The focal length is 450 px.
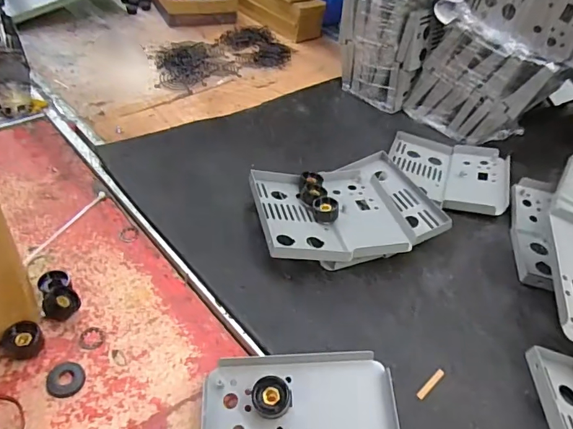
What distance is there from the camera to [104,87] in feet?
2.58

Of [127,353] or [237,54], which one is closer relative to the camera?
[127,353]

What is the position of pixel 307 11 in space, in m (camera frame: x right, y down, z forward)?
(0.046, -0.452, 1.009)

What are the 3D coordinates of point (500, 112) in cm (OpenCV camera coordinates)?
(33.0, -15.8, 70.9)

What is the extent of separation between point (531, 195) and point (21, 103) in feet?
2.44

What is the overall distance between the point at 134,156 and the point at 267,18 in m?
0.62

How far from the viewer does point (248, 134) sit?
69.5 cm

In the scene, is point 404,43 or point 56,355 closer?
point 56,355

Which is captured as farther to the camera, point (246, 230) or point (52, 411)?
point (246, 230)

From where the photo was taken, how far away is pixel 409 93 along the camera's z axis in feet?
2.66

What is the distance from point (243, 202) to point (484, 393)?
0.34 m

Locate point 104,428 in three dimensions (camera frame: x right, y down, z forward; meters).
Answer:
(-0.152, 0.179, 0.372)

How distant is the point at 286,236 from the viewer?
0.51 m

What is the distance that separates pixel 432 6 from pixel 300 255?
500 mm

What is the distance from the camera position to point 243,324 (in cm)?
44.3

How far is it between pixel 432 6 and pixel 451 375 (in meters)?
0.58

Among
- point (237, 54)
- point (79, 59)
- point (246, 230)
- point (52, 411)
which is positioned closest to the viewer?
point (52, 411)

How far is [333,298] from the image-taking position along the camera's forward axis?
18.69 inches

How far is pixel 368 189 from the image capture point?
2.002ft

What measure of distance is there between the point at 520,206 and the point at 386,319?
11.34 inches

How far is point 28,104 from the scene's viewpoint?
0.67m

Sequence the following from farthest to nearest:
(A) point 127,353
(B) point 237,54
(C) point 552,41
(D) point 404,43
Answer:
(B) point 237,54, (D) point 404,43, (C) point 552,41, (A) point 127,353

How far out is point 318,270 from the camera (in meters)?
0.51
